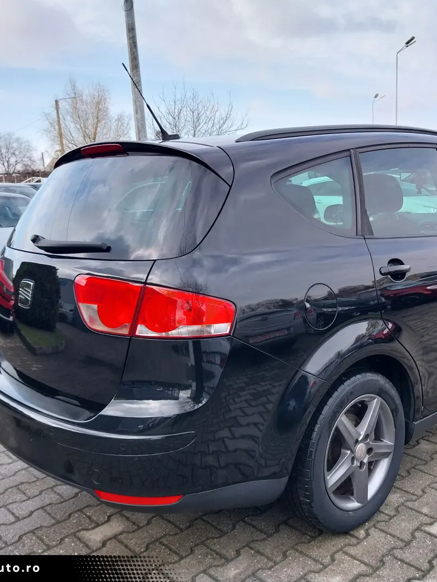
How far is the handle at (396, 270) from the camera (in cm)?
229.9
